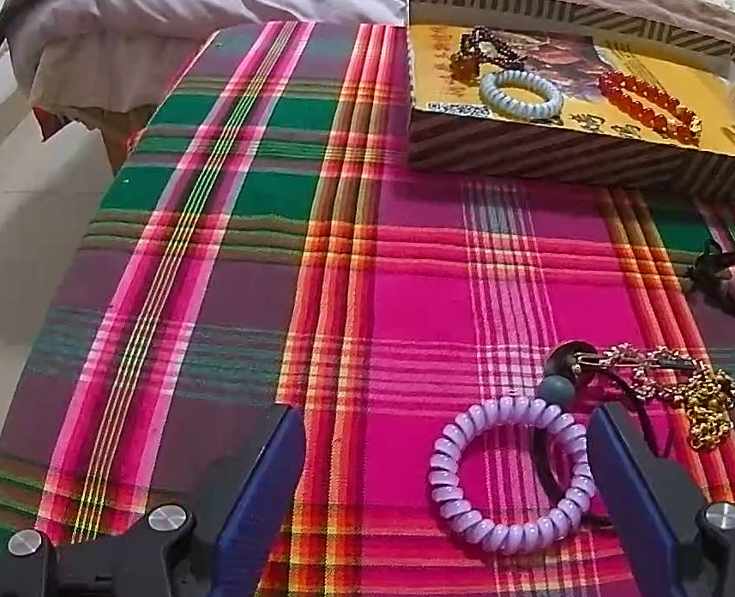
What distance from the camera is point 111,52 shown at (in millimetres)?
563

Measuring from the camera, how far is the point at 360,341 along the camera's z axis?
19.3 cm

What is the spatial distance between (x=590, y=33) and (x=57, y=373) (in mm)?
468

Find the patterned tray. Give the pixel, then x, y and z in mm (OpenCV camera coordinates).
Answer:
[585,168], at (112, -67, 250)

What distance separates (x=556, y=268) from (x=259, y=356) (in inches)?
5.16

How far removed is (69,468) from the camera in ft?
0.50

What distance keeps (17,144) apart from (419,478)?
1.47 metres

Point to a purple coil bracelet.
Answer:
(456, 518)

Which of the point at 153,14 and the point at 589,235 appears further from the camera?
the point at 153,14

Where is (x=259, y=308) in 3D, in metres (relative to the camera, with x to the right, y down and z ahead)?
(-0.042, 0.004, 0.202)

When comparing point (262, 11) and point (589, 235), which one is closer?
point (589, 235)

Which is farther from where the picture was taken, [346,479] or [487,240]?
[487,240]

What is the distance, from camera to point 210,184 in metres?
0.25

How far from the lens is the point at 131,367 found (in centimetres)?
18.2

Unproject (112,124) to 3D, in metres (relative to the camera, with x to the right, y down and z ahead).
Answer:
(-0.349, -0.223, 0.621)

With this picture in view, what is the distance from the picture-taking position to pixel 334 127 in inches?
11.29

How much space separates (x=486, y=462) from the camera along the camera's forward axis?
16.3cm

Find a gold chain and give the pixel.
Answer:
(711, 402)

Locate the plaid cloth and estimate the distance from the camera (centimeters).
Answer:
[370, 325], 19.9 centimeters

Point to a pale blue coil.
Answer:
(522, 95)

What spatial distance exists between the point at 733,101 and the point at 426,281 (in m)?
0.30

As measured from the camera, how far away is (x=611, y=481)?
0.321 feet
